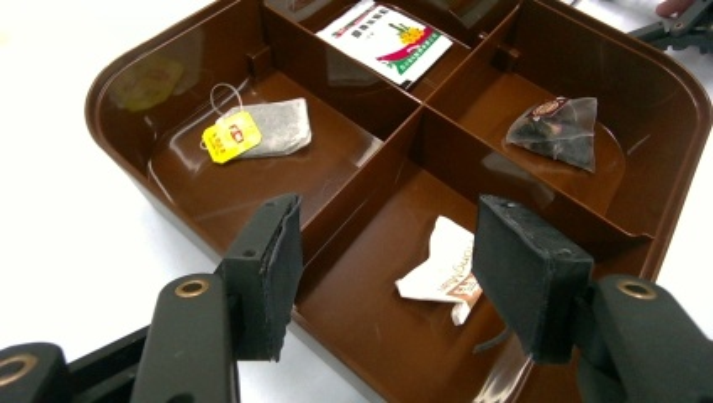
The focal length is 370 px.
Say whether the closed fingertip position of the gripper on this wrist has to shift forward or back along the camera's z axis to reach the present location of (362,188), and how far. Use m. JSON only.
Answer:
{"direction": "forward", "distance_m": 0.076}

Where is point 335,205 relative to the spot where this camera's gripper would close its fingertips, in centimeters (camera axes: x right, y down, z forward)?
(-2.0, -0.4, 5.8)

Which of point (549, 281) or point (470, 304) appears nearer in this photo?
point (549, 281)

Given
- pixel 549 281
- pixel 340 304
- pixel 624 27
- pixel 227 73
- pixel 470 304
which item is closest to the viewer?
pixel 549 281

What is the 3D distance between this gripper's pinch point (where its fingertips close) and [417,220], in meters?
0.105

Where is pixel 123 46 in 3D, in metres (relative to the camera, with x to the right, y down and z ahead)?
(-0.168, -0.113, 0.262)

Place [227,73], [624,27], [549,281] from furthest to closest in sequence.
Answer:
1. [624,27]
2. [227,73]
3. [549,281]

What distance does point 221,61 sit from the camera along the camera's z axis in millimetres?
227

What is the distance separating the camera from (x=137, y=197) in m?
0.209

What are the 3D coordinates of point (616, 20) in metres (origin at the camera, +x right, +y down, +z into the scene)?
(0.240, -0.165, 0.331)

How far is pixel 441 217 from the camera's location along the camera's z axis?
0.673 feet

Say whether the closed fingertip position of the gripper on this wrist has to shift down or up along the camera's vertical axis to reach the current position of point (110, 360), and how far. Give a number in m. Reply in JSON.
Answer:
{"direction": "down", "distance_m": 0.020}

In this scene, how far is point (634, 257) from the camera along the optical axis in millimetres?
162

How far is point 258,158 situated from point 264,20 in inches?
3.53

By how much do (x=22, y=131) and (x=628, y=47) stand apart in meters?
0.375

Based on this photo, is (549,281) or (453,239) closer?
(549,281)

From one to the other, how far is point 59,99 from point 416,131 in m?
0.231

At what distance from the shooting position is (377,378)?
175 millimetres

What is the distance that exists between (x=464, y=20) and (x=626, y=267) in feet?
0.669

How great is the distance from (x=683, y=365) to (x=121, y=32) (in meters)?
0.343

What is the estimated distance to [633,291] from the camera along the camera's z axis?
0.065m

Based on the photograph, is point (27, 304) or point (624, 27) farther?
point (624, 27)

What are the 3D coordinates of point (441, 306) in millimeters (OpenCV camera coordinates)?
(46, 56, 193)

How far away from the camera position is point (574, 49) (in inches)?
9.48

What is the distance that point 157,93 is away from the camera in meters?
0.202

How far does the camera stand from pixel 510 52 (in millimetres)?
264

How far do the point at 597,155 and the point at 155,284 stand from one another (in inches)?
11.20
